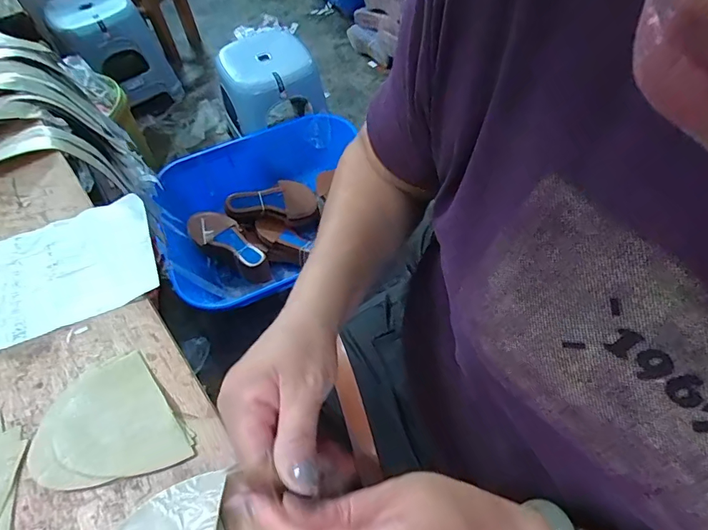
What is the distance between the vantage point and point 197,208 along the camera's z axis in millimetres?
1285

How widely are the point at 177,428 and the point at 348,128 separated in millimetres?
1161

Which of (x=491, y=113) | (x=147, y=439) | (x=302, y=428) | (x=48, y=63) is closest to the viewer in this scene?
(x=491, y=113)

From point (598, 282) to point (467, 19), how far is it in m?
0.132

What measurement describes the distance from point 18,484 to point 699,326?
43.4 cm

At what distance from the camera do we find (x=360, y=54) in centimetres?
170.8

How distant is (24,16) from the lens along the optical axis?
48.00 inches

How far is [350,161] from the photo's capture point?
415mm

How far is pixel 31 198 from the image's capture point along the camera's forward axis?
1.570 ft

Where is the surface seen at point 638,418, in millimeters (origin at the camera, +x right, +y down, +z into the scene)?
(123, 67, 190)

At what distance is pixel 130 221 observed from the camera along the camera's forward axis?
1.464ft

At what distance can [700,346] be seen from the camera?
16.8cm

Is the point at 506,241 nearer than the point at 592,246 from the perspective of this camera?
No

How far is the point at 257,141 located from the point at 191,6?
3.098 ft

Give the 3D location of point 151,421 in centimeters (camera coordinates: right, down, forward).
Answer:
(-15.7, 12.2, 34.2)

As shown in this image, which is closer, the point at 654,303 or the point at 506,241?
the point at 654,303

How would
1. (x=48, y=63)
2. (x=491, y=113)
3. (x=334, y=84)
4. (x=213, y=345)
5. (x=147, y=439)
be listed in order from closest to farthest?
(x=491, y=113) → (x=147, y=439) → (x=48, y=63) → (x=213, y=345) → (x=334, y=84)

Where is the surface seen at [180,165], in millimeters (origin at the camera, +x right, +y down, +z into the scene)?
(-487, -280, 1237)

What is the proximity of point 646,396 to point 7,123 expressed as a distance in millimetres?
681

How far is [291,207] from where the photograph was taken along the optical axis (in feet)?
3.885

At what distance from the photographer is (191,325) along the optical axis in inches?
44.48

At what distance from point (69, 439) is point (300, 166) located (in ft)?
3.621
